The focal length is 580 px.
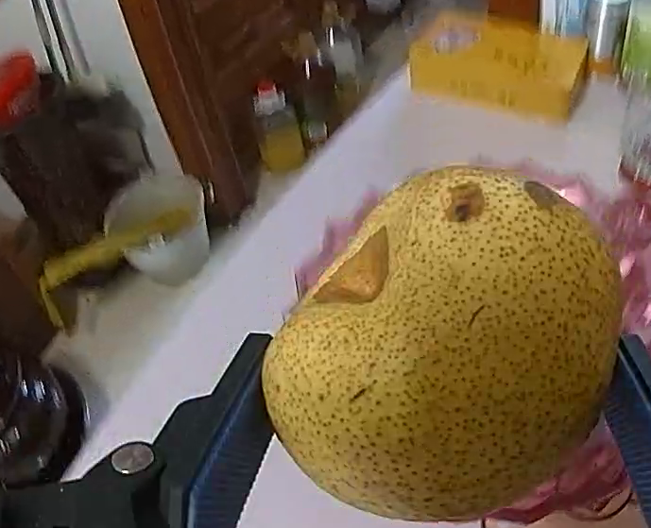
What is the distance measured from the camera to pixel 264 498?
378 mm

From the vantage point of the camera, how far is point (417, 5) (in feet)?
6.63

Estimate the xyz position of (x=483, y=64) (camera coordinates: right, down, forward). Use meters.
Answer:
(0.160, -0.205, 0.559)

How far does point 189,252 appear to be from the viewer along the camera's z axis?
141.7 cm

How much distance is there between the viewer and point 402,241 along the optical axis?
94 mm

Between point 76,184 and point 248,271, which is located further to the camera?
point 76,184

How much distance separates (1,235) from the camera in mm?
1180

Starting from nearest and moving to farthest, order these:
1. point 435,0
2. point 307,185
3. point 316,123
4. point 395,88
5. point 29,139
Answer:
1. point 307,185
2. point 395,88
3. point 29,139
4. point 316,123
5. point 435,0

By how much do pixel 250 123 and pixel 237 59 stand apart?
18.3 cm

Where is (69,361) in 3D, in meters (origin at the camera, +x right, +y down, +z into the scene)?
(-0.651, 0.254, 1.357)

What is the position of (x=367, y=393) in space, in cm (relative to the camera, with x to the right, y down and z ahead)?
(0.6, 2.0, 8.7)

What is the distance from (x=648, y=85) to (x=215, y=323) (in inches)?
19.28

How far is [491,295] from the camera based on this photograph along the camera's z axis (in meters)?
0.09

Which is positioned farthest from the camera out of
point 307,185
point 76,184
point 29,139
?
point 76,184

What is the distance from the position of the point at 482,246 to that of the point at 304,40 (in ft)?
5.17

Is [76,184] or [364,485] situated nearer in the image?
[364,485]

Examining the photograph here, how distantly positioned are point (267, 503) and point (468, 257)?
33.8 cm

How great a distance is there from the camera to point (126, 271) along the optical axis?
150.8cm

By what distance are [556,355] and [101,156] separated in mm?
1487

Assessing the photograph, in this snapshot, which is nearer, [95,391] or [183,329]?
[183,329]

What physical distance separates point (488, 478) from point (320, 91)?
5.190ft

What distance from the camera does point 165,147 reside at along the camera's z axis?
55.60 inches

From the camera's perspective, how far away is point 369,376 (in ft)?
0.29
